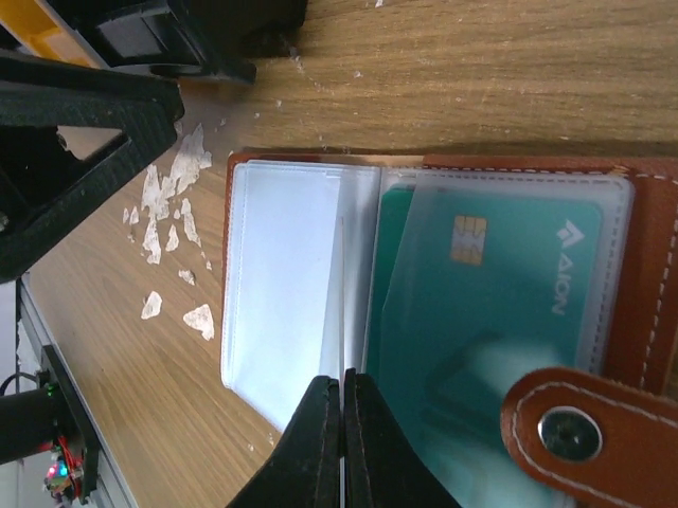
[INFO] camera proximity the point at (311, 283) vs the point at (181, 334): The point at (311, 283)
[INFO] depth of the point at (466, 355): 0.097 m
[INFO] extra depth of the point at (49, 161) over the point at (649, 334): 0.097 m
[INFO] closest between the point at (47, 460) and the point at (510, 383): The point at (510, 383)
